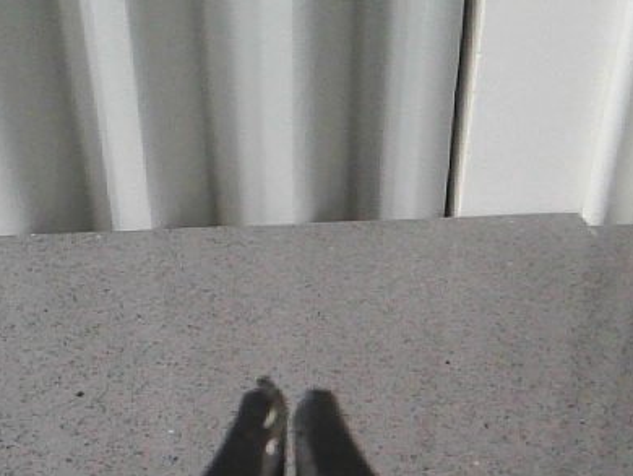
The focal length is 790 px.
### How far does the camera sit from the point at (413,200)? I need it in inches. Tell me briefly.
28.7 in or so.

### Where along the depth axis is the point at (344,272), counting from the camera? I need it in inches. Tell me briefly.
Looks like 25.9 in.

### Tell me the distance between the camera and the point at (130,436). I need it in inches. Answer in a sentence.
It's 19.8 in away.

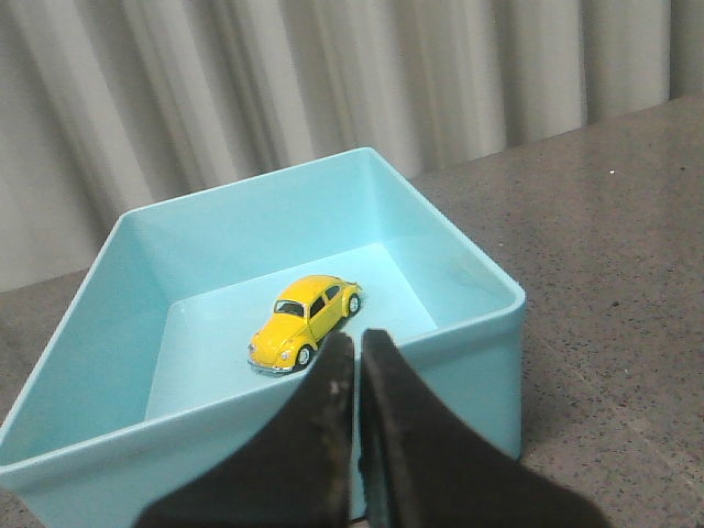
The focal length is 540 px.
### How far does the camera sit from the point at (199,155)? I need it in inches. Tell me briefly.
28.0 in or so.

### Where along the depth axis is the point at (161,266), counting from the camera? I need it in inches. Tell me briefly.
Looks like 20.5 in.

### Tell me the distance between the camera and the point at (244,199). I need it in inches. Answer in a sentence.
It's 20.2 in away.

